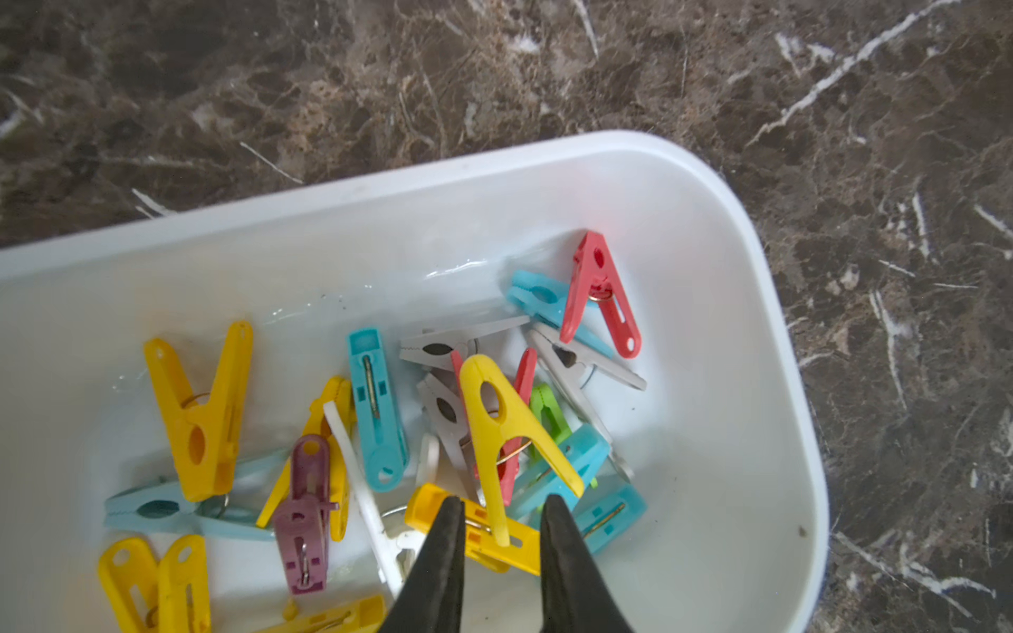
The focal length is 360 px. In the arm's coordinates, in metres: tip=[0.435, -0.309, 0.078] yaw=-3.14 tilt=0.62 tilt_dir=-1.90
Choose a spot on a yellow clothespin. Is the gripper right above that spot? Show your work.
Yellow clothespin: at (513, 433)
Where the gripper would land: (484, 484)
Error right in the image ≈ 0.008 m
Error up in the image ≈ 0.016 m
Image right, in the arm's axes = (cos(yaw), sin(yaw)) = (cos(-3.14), sin(-3.14)) = (-1.000, -0.002)
Image up, in the arm's axes = (-sin(yaw), cos(yaw)) = (0.002, -1.000)
Move = error right × image right + error up × image up = 0.008 × (-1.000, -0.002) + 0.016 × (0.002, -1.000) = (-0.008, -0.016) m
Target = tip + move = (0.435, -0.309) + (-0.008, -0.016) = (0.427, -0.325) m
Distance to move = √((-0.008)² + (-0.016)²) = 0.018 m
Lined up (within 0.02 m)? 0.018 < 0.02, so yes
